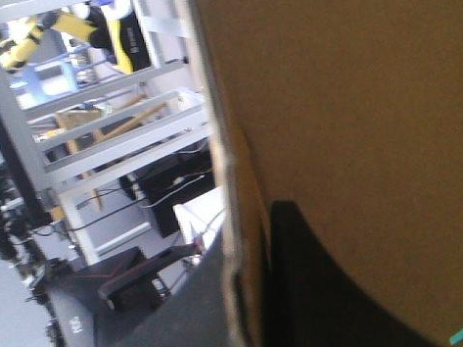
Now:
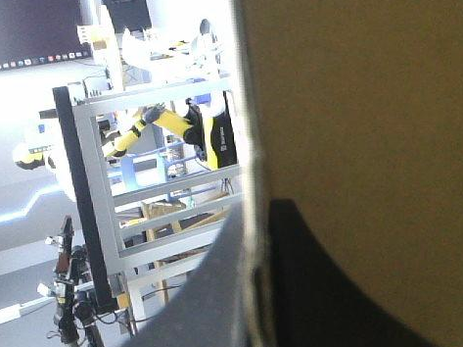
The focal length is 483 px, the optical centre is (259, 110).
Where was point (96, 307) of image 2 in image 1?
[30, 223]
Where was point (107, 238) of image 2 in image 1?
[27, 156]
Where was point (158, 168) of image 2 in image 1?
[64, 75]
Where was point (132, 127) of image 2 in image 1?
[28, 35]
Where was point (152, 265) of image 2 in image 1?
[81, 176]
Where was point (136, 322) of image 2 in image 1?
[75, 230]
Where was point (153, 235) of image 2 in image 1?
[75, 145]
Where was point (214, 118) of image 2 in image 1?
[121, 19]
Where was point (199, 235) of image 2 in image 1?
[126, 142]
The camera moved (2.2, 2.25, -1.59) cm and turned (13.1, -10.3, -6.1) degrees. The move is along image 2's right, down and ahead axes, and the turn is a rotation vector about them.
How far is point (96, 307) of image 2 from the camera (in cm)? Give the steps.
In image 1: (30, 223)
Lens distortion: small
With the camera's turn undone = (30, 223) rotated by (-13.1, 10.3, 6.1) degrees = (100, 314)
Disparity in y = 314 - 307 = 7 px, too small to triangulate
Estimated depth ~ 176.8 cm
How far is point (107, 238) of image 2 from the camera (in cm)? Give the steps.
In image 1: (27, 156)
Lens distortion: small
With the camera's turn undone = (27, 156) rotated by (-13.1, 10.3, 6.1) degrees = (110, 244)
Disparity in y = 244 - 238 = 6 px, too small to triangulate
Estimated depth ~ 165.9 cm
